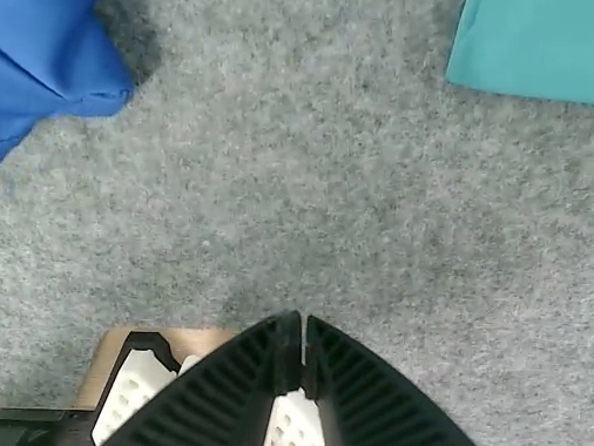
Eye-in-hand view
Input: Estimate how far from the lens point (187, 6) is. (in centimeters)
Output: Approximately 17.3 cm.
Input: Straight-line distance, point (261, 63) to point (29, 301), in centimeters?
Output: 14.8 cm
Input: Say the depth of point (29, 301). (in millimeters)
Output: It's about 239 mm away.
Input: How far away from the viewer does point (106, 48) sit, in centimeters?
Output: Somewhere near 16.5 cm.
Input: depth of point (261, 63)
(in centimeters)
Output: Its depth is about 17.8 cm.
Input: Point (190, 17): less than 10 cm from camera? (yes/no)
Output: No.
